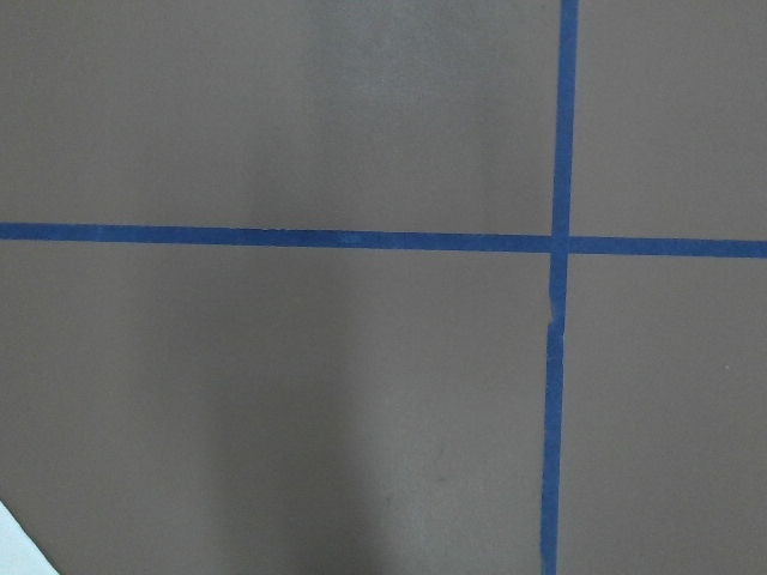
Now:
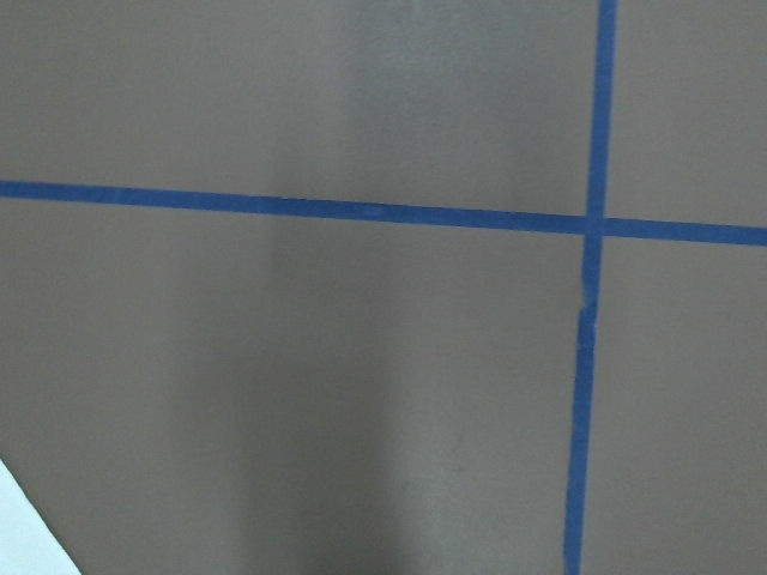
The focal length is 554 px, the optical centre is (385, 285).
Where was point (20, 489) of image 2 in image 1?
out of view
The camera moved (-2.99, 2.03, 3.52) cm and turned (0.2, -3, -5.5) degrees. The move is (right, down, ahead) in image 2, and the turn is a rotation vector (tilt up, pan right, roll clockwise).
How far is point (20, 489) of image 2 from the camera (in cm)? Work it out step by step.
Same point in image 1: out of view, so can't triangulate
Depth ≈ 30.2 cm
